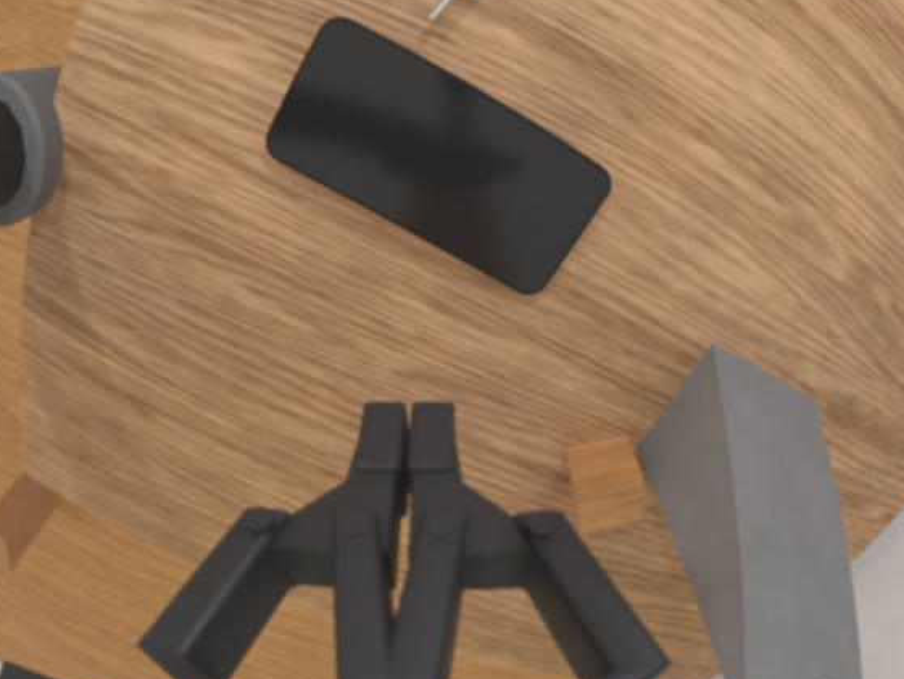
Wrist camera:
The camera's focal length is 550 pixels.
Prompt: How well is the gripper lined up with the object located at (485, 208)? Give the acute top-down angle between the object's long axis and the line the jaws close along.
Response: 31 deg

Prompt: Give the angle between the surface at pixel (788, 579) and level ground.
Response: 67 deg

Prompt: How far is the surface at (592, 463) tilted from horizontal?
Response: 90 deg

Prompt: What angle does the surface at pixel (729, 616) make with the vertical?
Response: 0 deg

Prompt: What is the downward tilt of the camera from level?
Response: 63 deg

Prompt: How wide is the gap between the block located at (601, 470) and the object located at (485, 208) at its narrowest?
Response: 11 cm

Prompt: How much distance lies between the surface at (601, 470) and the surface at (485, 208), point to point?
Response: 16 cm

